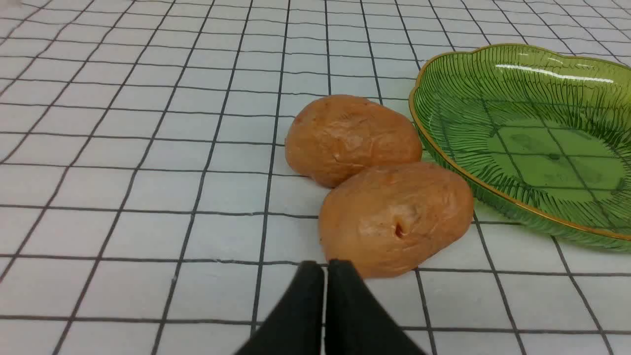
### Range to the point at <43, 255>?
25.7 cm

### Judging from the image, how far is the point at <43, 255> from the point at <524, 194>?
31.6 cm

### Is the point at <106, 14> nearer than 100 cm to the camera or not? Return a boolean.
true

